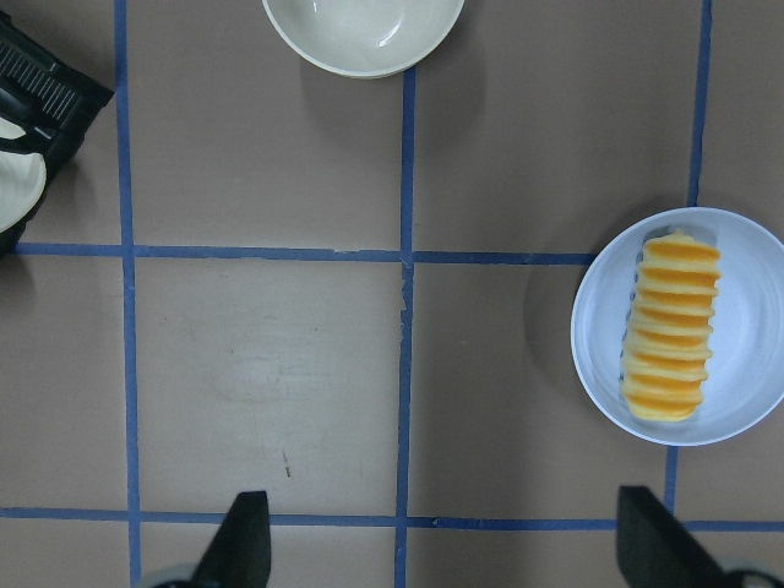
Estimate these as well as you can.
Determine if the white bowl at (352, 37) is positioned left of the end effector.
yes

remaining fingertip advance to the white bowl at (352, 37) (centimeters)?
32.6 centimeters

